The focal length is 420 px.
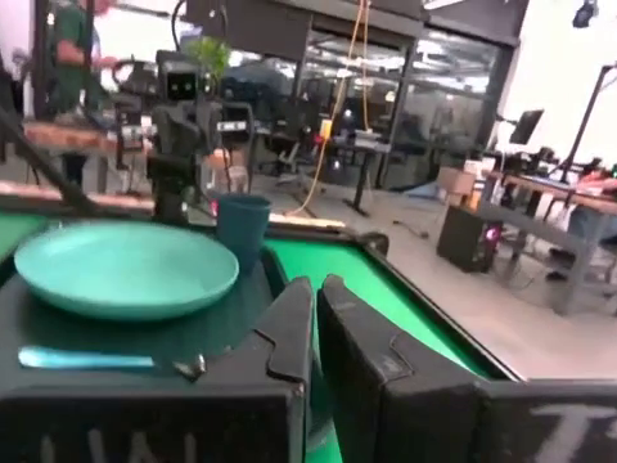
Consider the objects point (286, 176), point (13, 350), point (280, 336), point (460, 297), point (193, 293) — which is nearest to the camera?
point (280, 336)

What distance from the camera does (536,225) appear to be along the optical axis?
3649mm

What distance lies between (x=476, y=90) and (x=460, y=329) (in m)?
5.379

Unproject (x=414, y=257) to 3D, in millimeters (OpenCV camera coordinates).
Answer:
(949, 237, 3837)

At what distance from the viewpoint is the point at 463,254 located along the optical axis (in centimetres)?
379.5

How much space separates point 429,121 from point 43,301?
208.20 inches

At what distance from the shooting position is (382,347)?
6.9 centimetres

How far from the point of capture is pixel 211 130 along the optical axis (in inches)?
21.10

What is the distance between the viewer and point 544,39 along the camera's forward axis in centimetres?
488.6

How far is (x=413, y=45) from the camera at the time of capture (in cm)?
503.5

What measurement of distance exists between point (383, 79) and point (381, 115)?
0.390m

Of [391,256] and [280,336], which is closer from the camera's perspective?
[280,336]

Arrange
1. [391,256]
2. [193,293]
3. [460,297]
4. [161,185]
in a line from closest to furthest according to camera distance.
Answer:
[193,293] < [161,185] < [460,297] < [391,256]

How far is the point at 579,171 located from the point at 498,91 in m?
2.061

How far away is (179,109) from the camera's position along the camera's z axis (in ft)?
1.797

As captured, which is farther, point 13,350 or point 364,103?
point 364,103

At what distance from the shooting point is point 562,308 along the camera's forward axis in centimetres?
327.6

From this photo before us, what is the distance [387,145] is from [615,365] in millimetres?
2928

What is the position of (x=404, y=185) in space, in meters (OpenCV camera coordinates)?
(1.196, -0.576, 5.353)

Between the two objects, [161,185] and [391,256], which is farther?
[391,256]

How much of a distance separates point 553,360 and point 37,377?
9.008 ft

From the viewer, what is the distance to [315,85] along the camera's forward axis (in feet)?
14.619

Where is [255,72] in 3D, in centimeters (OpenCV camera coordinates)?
(-54.5, -160.8, 420.1)
